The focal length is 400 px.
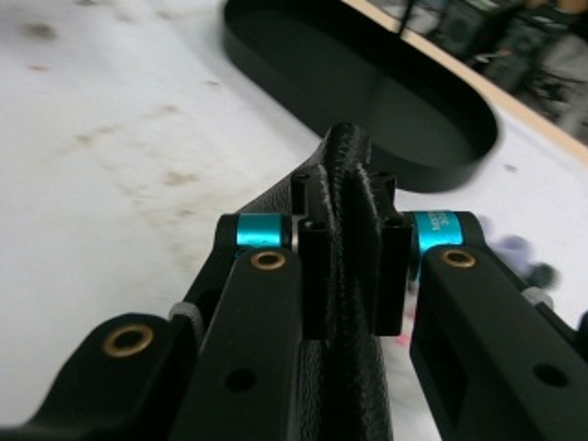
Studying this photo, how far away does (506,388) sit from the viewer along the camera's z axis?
0.049 m

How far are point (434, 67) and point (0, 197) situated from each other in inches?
14.49

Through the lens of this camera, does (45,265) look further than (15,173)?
No

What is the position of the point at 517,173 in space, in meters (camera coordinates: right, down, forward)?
(0.199, -0.042, 0.349)

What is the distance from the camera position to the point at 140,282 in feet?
0.743

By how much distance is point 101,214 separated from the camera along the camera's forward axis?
0.818 feet

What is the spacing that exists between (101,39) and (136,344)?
38.2 cm

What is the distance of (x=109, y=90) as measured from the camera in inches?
12.61

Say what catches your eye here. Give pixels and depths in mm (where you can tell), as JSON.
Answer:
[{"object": "wallet", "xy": [342, 184]}, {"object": "tray", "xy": [359, 83], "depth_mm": 387}]

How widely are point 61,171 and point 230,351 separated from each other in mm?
257

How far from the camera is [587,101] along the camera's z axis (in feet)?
4.946

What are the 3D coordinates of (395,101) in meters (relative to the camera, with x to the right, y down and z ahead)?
(0.098, -0.113, 0.379)

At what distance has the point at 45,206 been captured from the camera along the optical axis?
0.805 ft

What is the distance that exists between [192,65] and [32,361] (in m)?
0.269

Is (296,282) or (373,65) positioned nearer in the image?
(296,282)

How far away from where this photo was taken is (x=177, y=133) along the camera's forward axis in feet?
0.999

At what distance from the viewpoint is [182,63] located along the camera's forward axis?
361 mm
